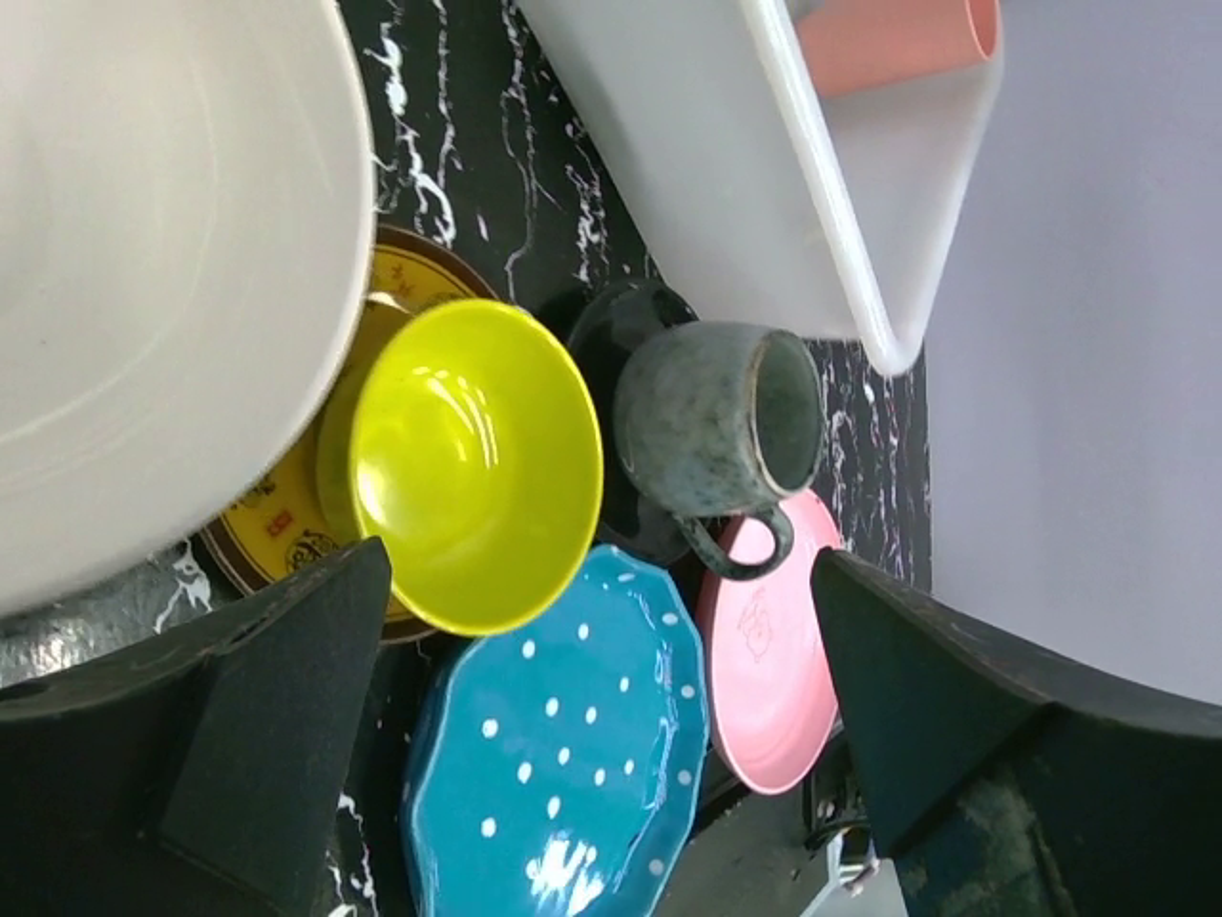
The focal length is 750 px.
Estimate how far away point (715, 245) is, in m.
0.37
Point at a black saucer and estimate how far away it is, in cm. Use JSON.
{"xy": [634, 310], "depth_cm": 37.7}
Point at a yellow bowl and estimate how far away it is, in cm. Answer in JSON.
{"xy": [461, 449], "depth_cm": 29.5}
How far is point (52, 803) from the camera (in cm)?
5.8
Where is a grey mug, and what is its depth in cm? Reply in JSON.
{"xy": [718, 402], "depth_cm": 32.3}
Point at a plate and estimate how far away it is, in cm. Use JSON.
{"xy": [558, 753], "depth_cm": 34.2}
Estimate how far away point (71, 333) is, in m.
0.17
